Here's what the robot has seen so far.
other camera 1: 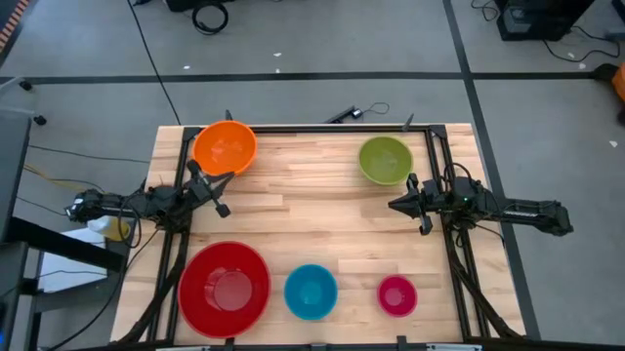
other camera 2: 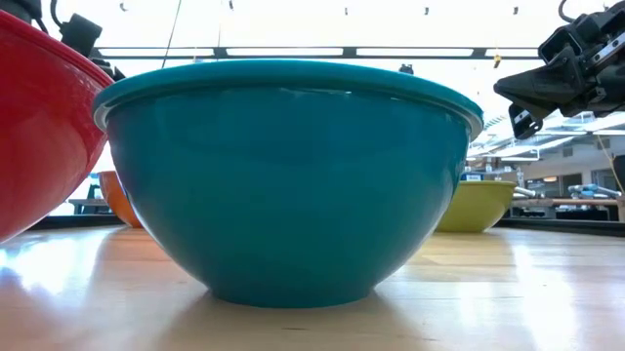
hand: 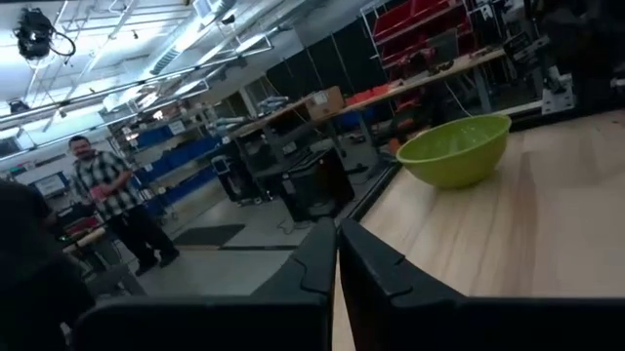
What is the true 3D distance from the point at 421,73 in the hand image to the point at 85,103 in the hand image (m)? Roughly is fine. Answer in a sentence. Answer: The real-world distance between the point at 421,73 in the hand image and the point at 85,103 in the hand image is approximately 4.6 m.
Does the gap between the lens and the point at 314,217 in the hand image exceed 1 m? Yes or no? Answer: yes
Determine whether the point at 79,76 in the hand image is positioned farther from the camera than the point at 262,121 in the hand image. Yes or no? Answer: yes
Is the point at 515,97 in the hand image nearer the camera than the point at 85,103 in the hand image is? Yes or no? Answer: yes
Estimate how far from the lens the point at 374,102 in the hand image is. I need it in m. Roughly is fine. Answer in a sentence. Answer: Relative to the camera, the point at 374,102 in the hand image sits at a depth of 2.7 m.
